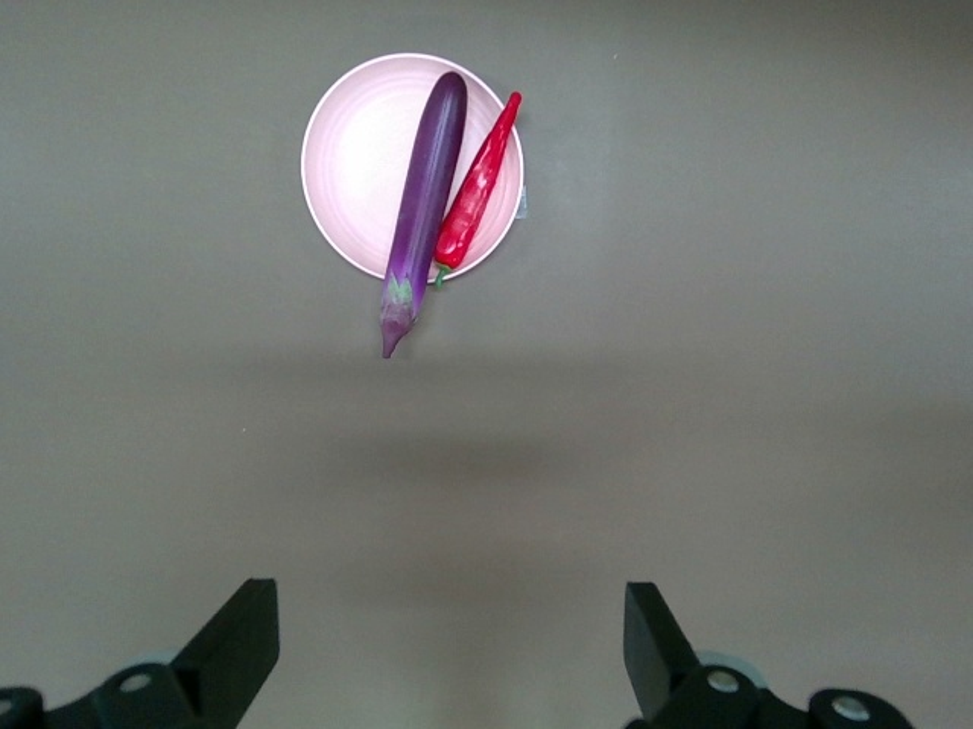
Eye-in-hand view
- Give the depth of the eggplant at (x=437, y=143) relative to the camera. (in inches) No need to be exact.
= 20
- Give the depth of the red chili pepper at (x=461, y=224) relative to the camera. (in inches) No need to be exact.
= 21
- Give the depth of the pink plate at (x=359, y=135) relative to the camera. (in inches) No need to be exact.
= 21
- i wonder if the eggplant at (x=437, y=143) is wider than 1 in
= yes
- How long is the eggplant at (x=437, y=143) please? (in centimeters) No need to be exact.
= 25
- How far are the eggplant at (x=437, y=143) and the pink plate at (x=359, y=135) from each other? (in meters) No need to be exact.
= 0.09
